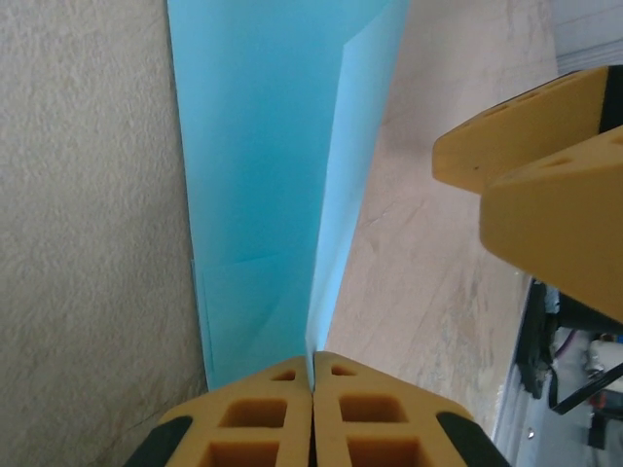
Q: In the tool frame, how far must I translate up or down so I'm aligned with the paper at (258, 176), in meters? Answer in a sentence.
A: In the tool frame, the vertical correction needed to align with the paper at (258, 176) is 0.040m up.
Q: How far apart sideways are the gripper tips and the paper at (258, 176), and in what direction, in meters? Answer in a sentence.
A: With respect to the gripper tips, the lateral displacement of the paper at (258, 176) is 0.014m left.
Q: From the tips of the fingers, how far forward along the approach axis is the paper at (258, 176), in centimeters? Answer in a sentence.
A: The remaining forward travel before the fingers are even with the paper at (258, 176) is 2.8cm.
